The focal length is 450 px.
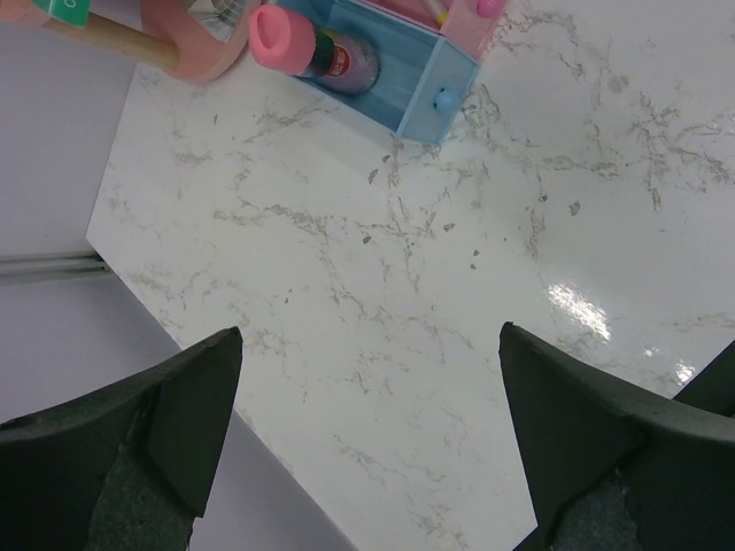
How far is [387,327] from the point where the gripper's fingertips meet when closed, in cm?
29.7

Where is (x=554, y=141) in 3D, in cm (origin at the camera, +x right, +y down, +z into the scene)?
(14.1, -10.6, 35.1)

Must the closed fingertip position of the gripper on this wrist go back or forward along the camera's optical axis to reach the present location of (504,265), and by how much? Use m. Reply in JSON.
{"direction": "forward", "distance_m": 0.232}

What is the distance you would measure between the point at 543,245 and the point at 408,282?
0.416 feet

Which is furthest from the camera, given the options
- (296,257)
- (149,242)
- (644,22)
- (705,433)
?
(149,242)

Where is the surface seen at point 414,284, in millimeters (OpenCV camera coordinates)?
(37, 6, 425)

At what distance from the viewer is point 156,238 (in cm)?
60.9

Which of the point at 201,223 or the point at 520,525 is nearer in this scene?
the point at 520,525

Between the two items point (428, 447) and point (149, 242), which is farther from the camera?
point (149, 242)

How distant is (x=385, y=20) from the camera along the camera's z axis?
1.294 ft

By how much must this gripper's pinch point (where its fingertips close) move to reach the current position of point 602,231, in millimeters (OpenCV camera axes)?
(175, -54, 191)

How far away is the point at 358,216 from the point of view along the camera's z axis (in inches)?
17.60

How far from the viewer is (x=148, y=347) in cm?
66.2

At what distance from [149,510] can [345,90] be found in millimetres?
374

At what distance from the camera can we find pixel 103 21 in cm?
43.3

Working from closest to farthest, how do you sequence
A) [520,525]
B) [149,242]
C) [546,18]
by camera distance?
[546,18] < [520,525] < [149,242]

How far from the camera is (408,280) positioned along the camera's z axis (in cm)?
42.7

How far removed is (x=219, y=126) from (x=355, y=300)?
26.7 cm

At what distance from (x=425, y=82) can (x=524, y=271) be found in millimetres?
169

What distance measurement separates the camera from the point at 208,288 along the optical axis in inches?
22.34

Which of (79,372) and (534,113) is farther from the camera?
(79,372)

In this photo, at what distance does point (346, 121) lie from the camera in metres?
0.44

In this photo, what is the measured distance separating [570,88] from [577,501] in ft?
1.09

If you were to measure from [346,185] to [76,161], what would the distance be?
42.3 centimetres

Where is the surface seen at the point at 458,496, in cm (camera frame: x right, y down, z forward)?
(8.0, 20.8, 42.5)

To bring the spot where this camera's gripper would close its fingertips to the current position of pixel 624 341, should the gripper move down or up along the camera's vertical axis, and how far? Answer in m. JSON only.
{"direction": "down", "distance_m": 0.031}

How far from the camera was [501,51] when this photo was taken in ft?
1.19
